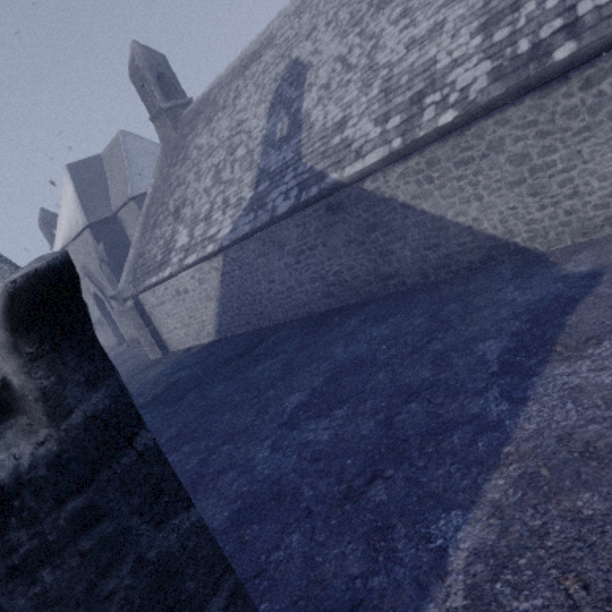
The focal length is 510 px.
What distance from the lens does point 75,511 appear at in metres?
2.32

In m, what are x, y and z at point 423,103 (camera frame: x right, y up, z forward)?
(2.26, 4.01, 10.12)

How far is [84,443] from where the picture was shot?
241 centimetres

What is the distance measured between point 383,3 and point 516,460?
38.6 feet

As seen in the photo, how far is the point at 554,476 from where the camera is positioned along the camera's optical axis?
4431mm

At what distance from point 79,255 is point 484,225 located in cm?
2720

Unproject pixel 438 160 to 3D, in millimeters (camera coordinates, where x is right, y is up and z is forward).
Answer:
(2524, 2844, 10028)

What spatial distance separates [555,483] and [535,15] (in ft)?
25.6

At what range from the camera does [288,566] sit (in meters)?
4.88

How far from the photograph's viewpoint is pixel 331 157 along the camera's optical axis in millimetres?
12018

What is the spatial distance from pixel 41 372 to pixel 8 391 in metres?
0.19

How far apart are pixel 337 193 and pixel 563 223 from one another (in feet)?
15.4

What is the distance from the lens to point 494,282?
31.2ft

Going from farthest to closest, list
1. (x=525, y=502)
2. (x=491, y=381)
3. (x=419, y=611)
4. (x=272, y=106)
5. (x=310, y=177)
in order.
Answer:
(x=272, y=106)
(x=310, y=177)
(x=491, y=381)
(x=525, y=502)
(x=419, y=611)

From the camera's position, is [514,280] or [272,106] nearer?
[514,280]

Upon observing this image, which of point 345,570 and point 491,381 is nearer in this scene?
point 345,570

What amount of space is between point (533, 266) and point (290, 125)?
7901mm

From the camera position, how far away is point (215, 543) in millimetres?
2816

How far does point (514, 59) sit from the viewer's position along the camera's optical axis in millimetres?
8698

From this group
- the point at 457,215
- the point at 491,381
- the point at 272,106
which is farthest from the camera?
the point at 272,106

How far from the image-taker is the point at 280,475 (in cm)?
659

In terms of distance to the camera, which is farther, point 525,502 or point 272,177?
point 272,177

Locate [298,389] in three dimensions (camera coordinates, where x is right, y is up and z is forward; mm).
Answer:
(-183, -1486, 9205)
